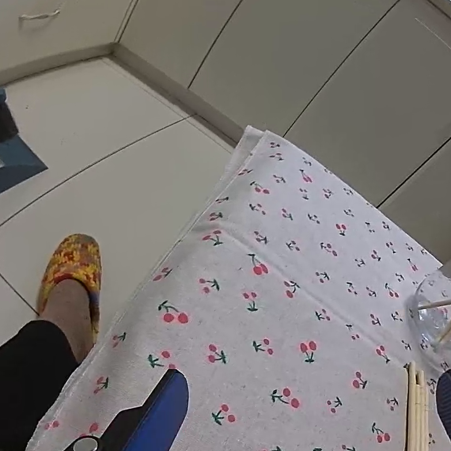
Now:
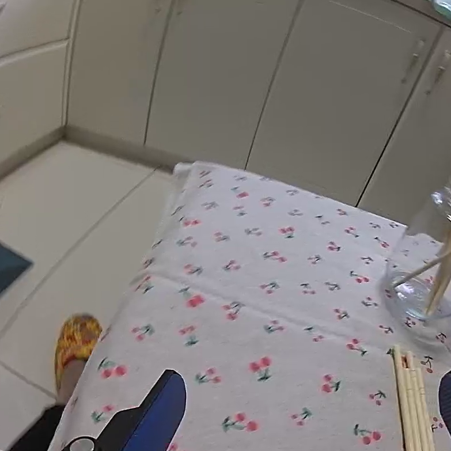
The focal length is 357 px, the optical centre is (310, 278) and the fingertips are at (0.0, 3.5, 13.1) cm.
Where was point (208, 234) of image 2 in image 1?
[275, 207]
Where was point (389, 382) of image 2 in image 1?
[402, 392]
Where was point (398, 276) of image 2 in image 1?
[423, 301]
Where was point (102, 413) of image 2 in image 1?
[159, 359]
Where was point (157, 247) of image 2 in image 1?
[223, 203]
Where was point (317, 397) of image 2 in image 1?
[347, 390]
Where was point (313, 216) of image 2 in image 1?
[363, 221]
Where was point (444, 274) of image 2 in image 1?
out of view
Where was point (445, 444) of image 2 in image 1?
out of view
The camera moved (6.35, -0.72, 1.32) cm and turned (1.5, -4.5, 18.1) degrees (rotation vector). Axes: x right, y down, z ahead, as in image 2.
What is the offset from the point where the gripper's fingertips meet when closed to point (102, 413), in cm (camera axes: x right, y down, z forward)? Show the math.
Same point in image 1: (159, 359)
Lens distortion: too large to triangulate
Estimated depth ≈ 15.5 cm
Right of the camera ≈ -11.0 cm
Down from the camera ≈ 7.1 cm
From the fingertips = (right, down, depth) - fingertips = (-11.0, 7.1, 15.5) - (0.0, 3.5, 13.1) = (-11.0, 3.6, 2.4) cm
Is that point where the fingertips would close? no
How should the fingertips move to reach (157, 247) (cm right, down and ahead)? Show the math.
Same point in image 1: (223, 203)
Lens distortion: too large to triangulate
Estimated depth ≈ 26.8 cm
Right of the camera ≈ -12.3 cm
Down from the camera ≈ -2.5 cm
From the fingertips = (right, down, depth) - fingertips = (-12.3, -2.5, 26.8) - (0.0, 3.5, 13.1) = (-12.3, -6.0, 13.7) cm
Is that point where the fingertips would close? no
